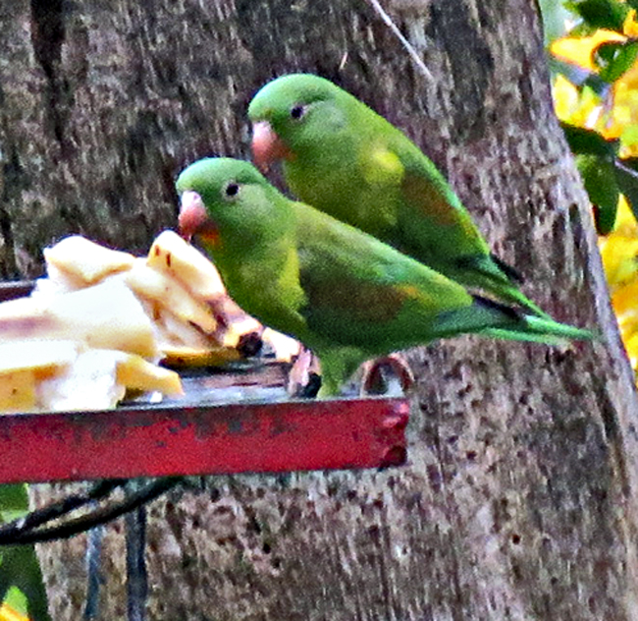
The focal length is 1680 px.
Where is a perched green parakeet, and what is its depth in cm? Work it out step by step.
Pixel: (330, 276)
Opposite edges: (183, 208), (589, 335)
Size in pixels = √((589 - 183)² + (335 - 208)²) = 425 px
True size ≈ 16.0 cm
Depth = focal length × true size / size in pixels = 1680 × 16.0 / 425 = 63.2 cm
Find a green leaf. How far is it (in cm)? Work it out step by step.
Pixel: (600, 189)
Opposite edges: (592, 155), (610, 232)
Size in pixels = √((610 - 592)² + (232 - 155)²) = 79 px
True size ≈ 4.7 cm
Depth = focal length × true size / size in pixels = 1680 × 4.7 / 79 = 99.9 cm
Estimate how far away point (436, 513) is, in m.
0.881
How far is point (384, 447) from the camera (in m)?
0.554
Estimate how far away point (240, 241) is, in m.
0.628
